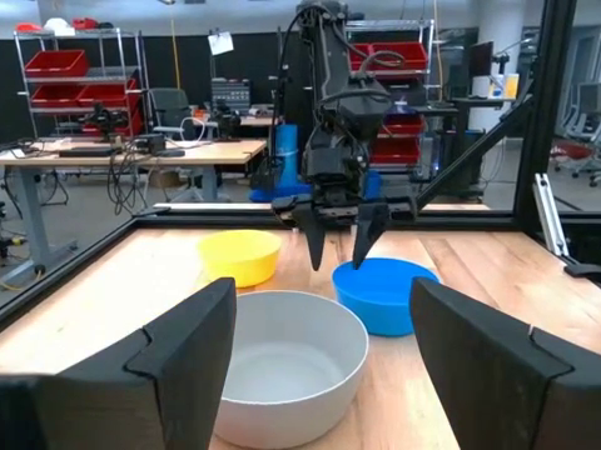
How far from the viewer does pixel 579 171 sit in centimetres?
422.5

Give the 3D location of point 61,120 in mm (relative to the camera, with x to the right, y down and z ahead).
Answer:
(-2536, -1111, 4212)

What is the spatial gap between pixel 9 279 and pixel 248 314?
2673 mm

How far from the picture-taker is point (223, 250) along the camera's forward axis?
0.608m

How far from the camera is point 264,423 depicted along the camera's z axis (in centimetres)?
28.0

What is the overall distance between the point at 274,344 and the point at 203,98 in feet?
12.808

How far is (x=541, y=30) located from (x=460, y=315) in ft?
2.466

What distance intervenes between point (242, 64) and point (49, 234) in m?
2.250

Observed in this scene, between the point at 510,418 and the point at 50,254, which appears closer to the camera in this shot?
the point at 510,418

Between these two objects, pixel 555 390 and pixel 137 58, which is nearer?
pixel 555 390

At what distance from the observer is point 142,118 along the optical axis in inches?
148.22

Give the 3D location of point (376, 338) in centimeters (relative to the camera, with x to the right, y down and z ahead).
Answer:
(8.0, 12.1, 43.3)

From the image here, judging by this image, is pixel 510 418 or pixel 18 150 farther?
pixel 18 150

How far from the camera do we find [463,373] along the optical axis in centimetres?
8.1

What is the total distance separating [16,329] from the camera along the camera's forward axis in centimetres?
44.5

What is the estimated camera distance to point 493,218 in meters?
0.775

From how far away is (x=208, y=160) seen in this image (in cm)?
203.1

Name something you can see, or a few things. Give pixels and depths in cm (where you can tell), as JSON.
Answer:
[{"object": "grey bowl", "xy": [286, 363], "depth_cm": 38.5}, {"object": "yellow bowl", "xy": [239, 255]}]
